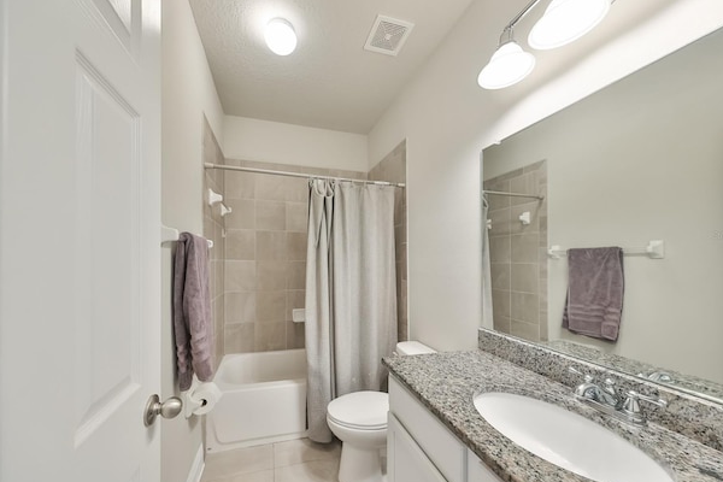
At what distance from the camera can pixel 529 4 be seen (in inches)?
41.3

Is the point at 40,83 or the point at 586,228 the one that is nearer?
the point at 40,83

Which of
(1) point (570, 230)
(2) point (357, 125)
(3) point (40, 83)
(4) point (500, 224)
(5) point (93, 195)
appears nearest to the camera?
(3) point (40, 83)

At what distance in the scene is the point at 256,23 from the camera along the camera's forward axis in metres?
1.67

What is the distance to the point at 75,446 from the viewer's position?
0.45m

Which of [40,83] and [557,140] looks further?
[557,140]

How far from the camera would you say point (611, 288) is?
94cm

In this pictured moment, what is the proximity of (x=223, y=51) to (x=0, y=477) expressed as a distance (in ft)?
7.10

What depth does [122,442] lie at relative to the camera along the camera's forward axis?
1.91ft

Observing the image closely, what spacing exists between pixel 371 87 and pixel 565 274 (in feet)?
6.05

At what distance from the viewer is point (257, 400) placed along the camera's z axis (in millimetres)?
2077

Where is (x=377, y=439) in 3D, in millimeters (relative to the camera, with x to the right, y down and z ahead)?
(88, 1024, 1604)

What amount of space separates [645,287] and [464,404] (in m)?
0.62

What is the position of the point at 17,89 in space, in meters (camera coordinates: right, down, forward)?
(-0.38, -0.17, 0.34)

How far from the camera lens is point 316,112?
104 inches

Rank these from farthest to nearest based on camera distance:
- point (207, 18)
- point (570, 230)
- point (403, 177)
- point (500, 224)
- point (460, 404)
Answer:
1. point (403, 177)
2. point (207, 18)
3. point (500, 224)
4. point (570, 230)
5. point (460, 404)

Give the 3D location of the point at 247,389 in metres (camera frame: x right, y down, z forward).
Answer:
(-0.75, 0.98, 2.06)

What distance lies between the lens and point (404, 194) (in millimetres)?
2297

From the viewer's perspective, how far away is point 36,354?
0.37 meters

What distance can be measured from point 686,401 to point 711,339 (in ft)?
0.54

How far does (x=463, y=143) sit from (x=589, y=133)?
0.68 meters

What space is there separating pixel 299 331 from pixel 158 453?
220 centimetres

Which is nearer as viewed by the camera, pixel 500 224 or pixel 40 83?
pixel 40 83
